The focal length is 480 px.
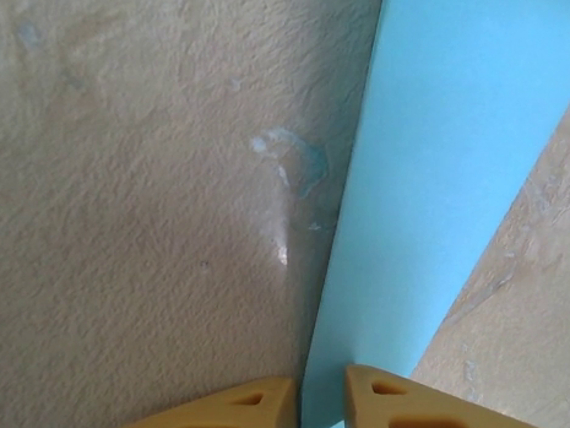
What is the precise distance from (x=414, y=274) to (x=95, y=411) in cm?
6.4

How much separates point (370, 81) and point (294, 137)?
1.7cm

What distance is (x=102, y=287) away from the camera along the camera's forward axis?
70 mm

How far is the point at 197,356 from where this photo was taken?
0.264ft

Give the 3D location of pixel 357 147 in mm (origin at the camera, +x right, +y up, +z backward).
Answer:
(13, 12, -84)

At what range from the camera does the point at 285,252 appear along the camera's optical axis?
84mm

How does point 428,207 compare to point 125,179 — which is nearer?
point 125,179

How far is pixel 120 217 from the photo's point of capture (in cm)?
6.9

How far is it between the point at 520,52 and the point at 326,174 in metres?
0.052

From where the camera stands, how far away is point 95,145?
0.212 ft

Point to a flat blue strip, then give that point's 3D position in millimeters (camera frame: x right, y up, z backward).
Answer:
(472,144), at (39, 15, -98)

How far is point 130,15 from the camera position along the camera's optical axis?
0.062m

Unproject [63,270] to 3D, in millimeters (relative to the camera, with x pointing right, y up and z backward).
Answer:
(-30, -8, -67)

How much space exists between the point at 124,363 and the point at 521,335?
0.105 m

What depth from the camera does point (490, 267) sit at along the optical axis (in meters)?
0.114

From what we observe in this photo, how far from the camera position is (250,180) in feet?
0.252

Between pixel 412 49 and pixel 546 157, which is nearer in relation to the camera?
pixel 412 49
